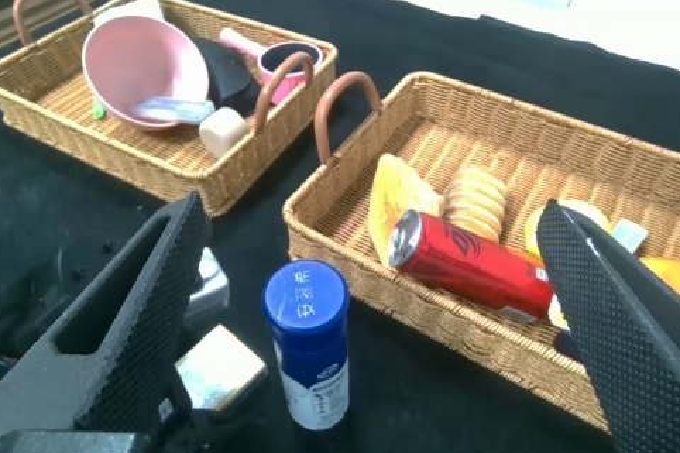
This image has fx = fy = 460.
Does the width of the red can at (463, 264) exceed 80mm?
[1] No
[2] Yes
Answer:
[1] No
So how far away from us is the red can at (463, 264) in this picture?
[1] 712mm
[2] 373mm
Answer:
[2] 373mm
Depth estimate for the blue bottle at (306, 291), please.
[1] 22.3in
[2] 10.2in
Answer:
[2] 10.2in
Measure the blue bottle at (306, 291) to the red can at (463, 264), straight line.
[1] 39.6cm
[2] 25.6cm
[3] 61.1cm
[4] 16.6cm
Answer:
[4] 16.6cm
